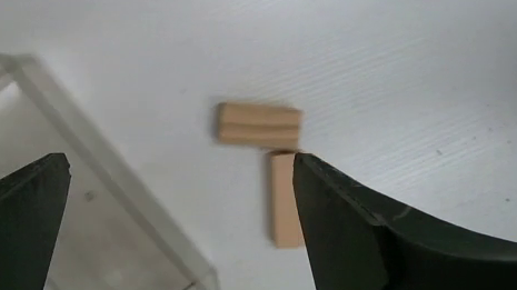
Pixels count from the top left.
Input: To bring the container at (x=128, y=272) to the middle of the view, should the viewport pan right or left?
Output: left
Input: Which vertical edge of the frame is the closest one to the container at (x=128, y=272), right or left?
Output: left
